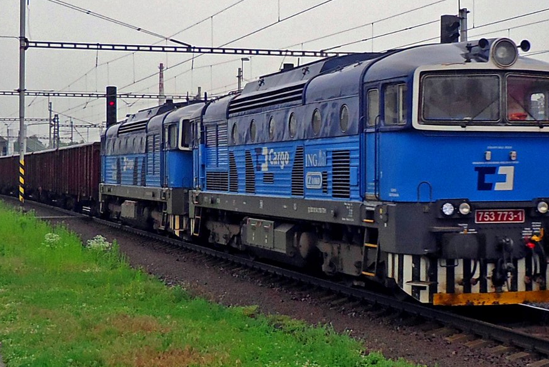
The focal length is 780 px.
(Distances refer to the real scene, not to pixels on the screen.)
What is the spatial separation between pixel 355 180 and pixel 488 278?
2.53 meters

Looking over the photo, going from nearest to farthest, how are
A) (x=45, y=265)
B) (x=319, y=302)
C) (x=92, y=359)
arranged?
(x=92, y=359) → (x=319, y=302) → (x=45, y=265)

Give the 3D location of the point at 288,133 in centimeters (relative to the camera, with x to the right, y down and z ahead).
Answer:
(26, -95, 1467)

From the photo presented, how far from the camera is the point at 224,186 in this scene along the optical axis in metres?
18.2

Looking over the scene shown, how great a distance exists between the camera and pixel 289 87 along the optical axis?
14.8 m

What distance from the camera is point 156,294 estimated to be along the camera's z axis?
13.7 metres

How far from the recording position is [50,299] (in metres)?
13.4

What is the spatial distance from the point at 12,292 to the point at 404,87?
810 centimetres

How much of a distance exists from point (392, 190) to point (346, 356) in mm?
2797

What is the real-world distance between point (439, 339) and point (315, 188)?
3.98 metres

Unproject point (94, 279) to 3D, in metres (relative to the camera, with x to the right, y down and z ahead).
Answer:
(-3.57, 1.90, 15.37)

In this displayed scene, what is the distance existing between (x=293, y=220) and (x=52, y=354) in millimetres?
6594

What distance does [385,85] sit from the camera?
37.3ft

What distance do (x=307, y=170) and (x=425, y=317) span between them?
143 inches

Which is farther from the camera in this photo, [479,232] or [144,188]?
[144,188]

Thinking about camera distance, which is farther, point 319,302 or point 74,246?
point 74,246

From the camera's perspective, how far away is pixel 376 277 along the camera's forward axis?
12.0 metres

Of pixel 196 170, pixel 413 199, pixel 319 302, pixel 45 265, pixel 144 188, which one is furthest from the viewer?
pixel 144 188

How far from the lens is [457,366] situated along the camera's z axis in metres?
9.17

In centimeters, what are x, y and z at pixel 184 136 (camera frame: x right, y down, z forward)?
(-252, -132, 2166)

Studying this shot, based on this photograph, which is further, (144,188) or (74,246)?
(144,188)

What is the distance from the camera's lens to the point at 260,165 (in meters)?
16.1

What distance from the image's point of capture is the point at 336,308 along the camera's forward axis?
1280cm
